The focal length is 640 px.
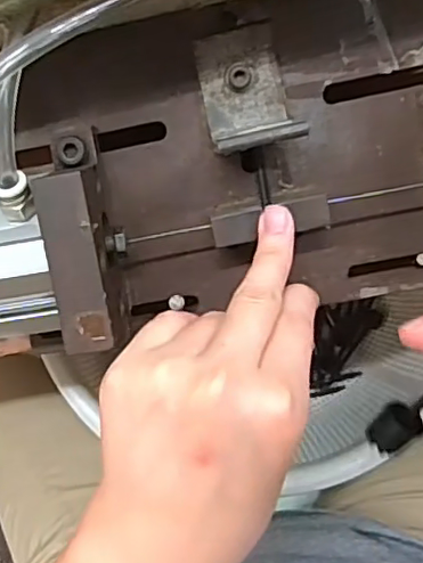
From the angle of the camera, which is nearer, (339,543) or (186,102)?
(186,102)

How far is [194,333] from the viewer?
240 millimetres

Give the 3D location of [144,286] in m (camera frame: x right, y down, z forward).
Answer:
(-0.034, 0.003, 0.315)

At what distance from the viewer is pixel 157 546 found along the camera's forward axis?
217 mm

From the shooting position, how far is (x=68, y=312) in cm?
24.3

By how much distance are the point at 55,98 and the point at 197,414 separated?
16.8 centimetres

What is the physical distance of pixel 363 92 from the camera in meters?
0.299

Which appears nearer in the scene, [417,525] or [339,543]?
[339,543]

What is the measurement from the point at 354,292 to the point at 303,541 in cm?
15.9

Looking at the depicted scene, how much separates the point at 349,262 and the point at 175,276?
0.274 ft

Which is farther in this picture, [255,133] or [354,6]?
[354,6]

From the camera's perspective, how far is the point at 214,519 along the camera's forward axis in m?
0.215

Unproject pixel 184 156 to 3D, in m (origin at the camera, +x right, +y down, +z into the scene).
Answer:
(-0.014, -0.059, 0.299)

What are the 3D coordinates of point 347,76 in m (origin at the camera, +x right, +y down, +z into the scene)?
(0.060, -0.092, 0.297)

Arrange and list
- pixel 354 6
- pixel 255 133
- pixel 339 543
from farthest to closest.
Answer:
pixel 339 543, pixel 354 6, pixel 255 133

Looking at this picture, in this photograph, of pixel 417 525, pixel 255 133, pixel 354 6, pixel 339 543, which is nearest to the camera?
pixel 255 133

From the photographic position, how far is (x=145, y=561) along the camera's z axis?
219mm

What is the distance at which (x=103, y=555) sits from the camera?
222 millimetres

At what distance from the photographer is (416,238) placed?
31.6cm

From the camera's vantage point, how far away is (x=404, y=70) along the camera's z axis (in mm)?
297

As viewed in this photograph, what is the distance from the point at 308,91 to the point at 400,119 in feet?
0.143

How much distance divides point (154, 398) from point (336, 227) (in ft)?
0.463

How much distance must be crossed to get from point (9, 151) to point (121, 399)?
10.2 centimetres
